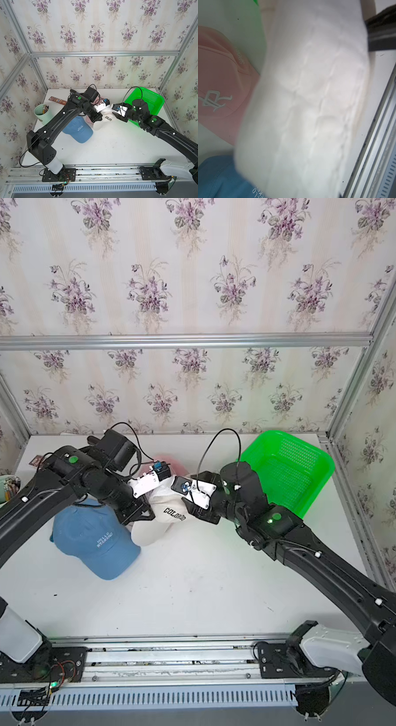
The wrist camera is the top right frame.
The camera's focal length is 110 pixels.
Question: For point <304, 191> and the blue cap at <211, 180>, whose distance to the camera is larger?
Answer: The blue cap at <211, 180>

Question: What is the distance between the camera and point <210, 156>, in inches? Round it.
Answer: 11 in

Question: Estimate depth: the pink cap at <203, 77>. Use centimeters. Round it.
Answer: 22 cm

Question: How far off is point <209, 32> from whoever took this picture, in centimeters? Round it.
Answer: 25 cm

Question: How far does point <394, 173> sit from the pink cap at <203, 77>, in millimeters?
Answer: 549 mm

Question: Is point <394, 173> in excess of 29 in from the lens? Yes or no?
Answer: No

